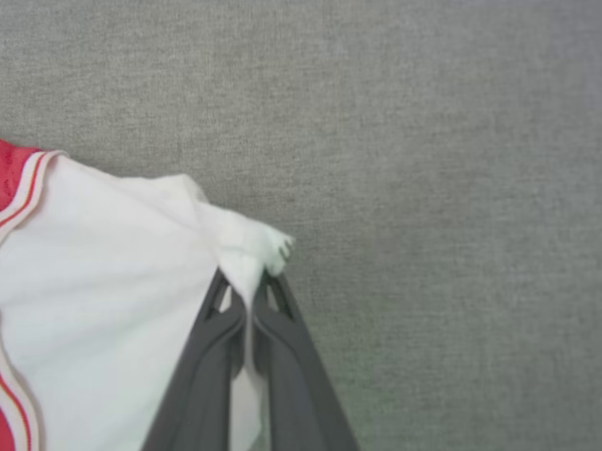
what is distance of the surface at column 162, row 200 to the camera Answer: 138 millimeters
The surface at column 162, row 200 to the surface at column 601, row 111, how far? Answer: 175 millimeters
i need the depth for the surface at column 57, row 449 Answer: 127 millimeters
